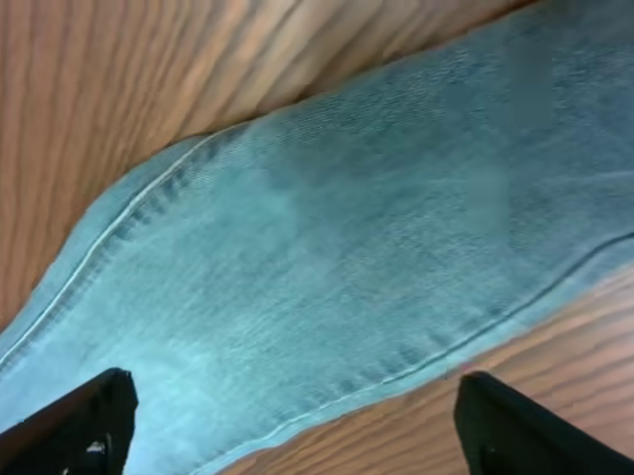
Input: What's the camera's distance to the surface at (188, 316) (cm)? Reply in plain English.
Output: The surface at (188, 316) is at a depth of 22.5cm.
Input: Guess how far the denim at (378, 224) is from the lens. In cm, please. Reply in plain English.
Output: The denim at (378, 224) is at a depth of 15.9cm.
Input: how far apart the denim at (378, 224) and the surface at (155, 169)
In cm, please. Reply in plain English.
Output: The actual distance between the denim at (378, 224) and the surface at (155, 169) is close to 9.2cm.
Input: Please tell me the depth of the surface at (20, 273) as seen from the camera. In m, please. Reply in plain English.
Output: The surface at (20, 273) is at a depth of 0.243m.
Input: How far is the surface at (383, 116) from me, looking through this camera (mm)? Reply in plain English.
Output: In camera coordinates, the surface at (383, 116) has a depth of 135mm.
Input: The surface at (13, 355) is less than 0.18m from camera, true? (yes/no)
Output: No
